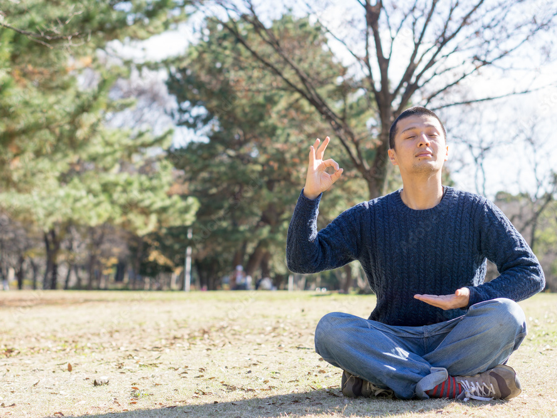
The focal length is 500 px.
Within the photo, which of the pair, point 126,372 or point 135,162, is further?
point 135,162

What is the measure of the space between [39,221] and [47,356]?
271 inches

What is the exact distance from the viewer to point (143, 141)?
1246 centimetres

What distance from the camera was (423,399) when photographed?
7.72 ft

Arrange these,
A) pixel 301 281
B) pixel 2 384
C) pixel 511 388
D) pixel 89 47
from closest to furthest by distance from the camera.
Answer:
1. pixel 511 388
2. pixel 2 384
3. pixel 89 47
4. pixel 301 281

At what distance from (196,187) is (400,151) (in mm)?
22604

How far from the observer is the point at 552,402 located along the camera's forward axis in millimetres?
2267

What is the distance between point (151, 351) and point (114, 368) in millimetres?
908

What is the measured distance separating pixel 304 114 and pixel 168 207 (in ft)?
22.2

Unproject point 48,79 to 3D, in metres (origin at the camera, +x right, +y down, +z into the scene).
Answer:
(-4.94, -2.77, 10.77)

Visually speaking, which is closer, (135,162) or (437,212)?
(437,212)

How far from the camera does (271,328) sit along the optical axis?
6.04 meters

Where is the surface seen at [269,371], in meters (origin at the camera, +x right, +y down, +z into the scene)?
(-0.06, 1.14, 3.50)

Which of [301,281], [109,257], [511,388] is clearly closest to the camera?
[511,388]

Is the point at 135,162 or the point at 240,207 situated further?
the point at 240,207

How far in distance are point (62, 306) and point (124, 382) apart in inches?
346

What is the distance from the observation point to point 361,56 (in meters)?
10.7

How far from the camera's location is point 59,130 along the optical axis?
916 centimetres

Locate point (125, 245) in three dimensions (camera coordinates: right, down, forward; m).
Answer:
(-10.17, 2.46, 33.31)

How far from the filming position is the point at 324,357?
258 cm

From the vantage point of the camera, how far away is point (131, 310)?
9.65 m

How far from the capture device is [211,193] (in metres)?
23.9

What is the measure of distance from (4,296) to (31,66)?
24.2 feet
